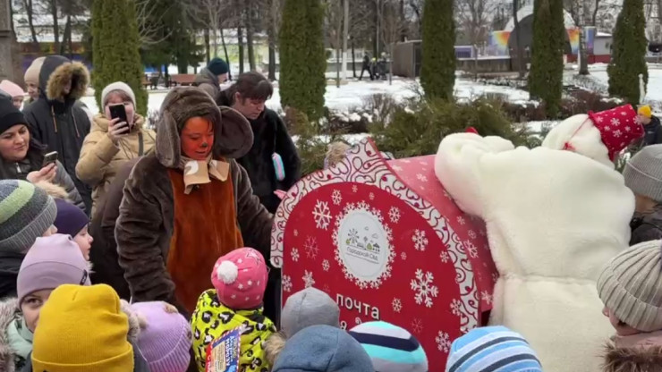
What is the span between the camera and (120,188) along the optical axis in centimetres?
311

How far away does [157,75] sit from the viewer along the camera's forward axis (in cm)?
3080

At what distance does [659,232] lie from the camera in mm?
2512

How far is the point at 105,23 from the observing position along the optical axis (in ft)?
40.9

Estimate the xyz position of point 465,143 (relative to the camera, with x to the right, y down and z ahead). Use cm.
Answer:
(50, -16, 255)

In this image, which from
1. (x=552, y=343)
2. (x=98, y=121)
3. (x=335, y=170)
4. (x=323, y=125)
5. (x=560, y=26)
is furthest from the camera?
(x=560, y=26)

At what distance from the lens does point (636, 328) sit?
1876mm

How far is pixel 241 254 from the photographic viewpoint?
259cm

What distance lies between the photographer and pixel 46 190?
9.55 ft

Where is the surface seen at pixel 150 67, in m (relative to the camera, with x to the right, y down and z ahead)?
(-8.45, -5.55, 31.84)

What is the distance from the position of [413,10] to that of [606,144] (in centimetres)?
3996

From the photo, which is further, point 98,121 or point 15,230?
point 98,121

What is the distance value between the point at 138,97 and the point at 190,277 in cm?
945

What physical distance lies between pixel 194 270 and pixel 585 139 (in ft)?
5.71

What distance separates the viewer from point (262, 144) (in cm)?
440

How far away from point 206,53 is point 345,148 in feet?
107

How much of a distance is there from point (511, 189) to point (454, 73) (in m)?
15.2

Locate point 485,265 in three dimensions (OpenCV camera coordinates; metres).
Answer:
(0.55, 0.28, 2.40)

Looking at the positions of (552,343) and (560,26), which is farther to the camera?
(560,26)

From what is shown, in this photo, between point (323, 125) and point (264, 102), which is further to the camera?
point (323, 125)

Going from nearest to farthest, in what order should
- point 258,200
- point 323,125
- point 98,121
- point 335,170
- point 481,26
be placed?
point 335,170, point 258,200, point 98,121, point 323,125, point 481,26

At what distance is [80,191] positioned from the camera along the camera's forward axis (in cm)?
491

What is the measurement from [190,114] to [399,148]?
376 centimetres
